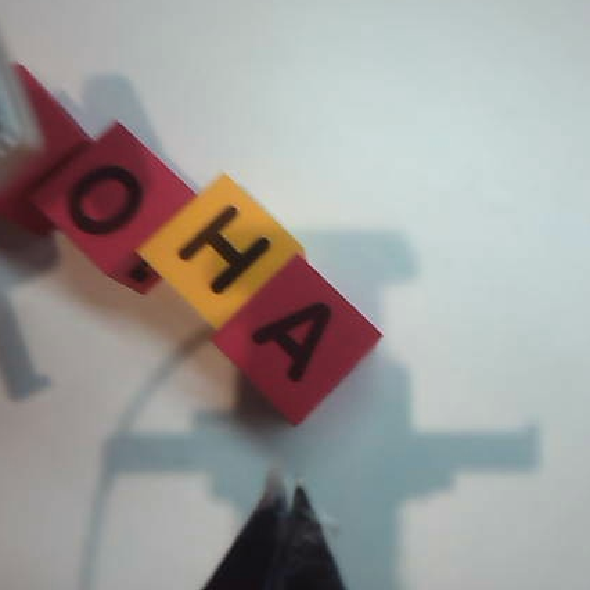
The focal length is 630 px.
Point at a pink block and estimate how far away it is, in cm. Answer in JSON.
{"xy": [298, 337], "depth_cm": 25.7}
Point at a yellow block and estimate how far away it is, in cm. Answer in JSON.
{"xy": [193, 265], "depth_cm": 26.4}
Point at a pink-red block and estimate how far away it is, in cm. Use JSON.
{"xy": [64, 136], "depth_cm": 27.7}
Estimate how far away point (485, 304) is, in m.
0.31
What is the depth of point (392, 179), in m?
0.33
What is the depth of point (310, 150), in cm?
33.0
